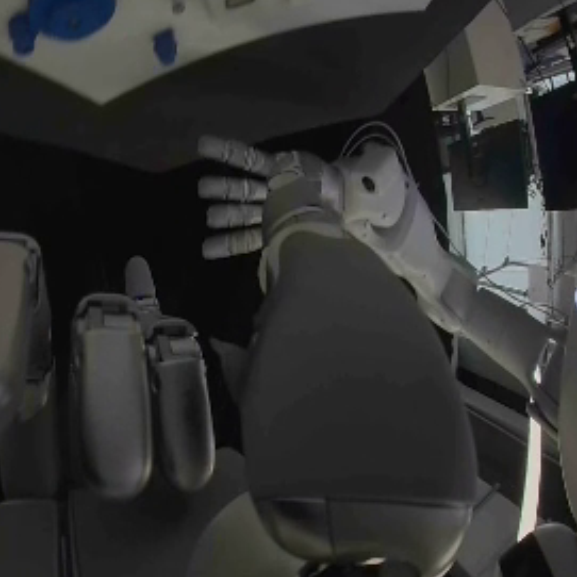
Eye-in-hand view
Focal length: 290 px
Which has the larger distance to the camera, point column 418, row 156 or point column 271, row 94?
a) point column 271, row 94
b) point column 418, row 156
-> b
how far is point column 273, row 103 from point column 271, row 94 in real life
a) 38 millimetres
b) 83 millimetres
-> a
How far is point column 37, row 47 from where the picture was taken?
a) 293 millimetres
b) 62 millimetres
c) 135 millimetres
-> c
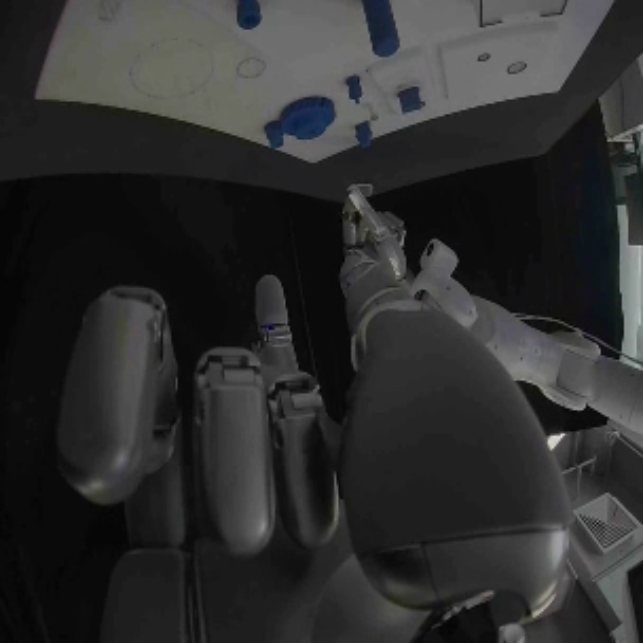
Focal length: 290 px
Which has the larger distance to the camera, point column 447, row 102 or point column 586, row 204?
a) point column 586, row 204
b) point column 447, row 102
-> a
how far is point column 333, row 83 from point column 201, row 89 in real life
a) 268 millimetres
b) 124 millimetres
-> b
How far is point column 333, row 83 from where the picture was taken?
a) 244 millimetres
b) 124 millimetres
c) 940 millimetres
d) 479 millimetres
-> a
